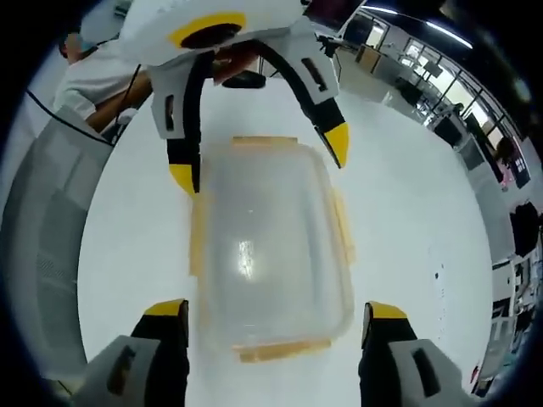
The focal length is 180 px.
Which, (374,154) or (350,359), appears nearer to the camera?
(350,359)

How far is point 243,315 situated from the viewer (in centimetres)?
15.9

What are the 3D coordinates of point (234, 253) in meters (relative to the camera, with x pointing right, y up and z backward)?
(-0.040, -0.038, -0.183)

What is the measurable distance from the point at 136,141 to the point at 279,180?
267 millimetres

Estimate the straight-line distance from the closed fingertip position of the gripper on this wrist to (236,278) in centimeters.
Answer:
6.6

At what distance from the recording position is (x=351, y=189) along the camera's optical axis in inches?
9.30

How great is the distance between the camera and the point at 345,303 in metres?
0.175

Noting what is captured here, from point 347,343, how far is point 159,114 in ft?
0.923

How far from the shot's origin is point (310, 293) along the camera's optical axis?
0.176 m

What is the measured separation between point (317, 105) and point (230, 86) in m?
0.331

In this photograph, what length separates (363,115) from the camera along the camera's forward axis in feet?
1.106

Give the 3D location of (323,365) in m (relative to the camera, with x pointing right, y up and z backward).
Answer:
(0.058, -0.166, -0.144)

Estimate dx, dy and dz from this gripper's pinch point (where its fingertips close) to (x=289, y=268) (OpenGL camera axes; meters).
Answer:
(0.007, 0.001, -0.056)

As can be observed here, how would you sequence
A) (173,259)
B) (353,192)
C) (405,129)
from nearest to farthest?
(173,259) < (353,192) < (405,129)

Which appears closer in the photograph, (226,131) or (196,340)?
(196,340)

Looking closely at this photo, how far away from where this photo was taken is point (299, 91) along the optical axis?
9.3cm

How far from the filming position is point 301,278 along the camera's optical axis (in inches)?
7.13

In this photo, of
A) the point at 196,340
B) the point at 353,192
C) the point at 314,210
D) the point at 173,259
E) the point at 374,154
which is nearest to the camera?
the point at 196,340

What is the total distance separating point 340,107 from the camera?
0.331 metres

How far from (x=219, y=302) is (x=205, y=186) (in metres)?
0.137

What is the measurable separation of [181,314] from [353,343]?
0.625 ft

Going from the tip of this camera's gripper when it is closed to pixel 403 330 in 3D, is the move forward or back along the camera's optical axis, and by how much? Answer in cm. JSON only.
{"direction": "back", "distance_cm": 7.3}

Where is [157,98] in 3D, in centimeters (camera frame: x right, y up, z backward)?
(-7.7, 7.9, -8.1)

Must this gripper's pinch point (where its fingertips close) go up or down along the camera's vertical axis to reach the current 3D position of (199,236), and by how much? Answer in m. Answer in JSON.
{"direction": "up", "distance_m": 0.034}

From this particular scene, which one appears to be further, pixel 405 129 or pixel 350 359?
pixel 405 129

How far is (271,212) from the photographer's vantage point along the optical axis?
20.6 centimetres

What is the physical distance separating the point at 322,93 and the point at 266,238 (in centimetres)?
15.0
